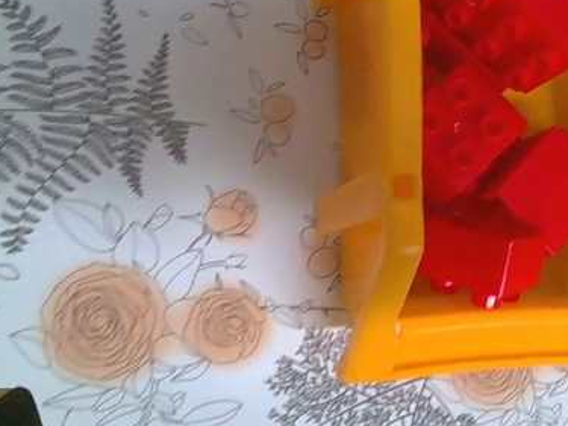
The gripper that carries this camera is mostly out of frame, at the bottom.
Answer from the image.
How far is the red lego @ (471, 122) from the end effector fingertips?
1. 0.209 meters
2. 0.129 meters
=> 2. 0.129 meters
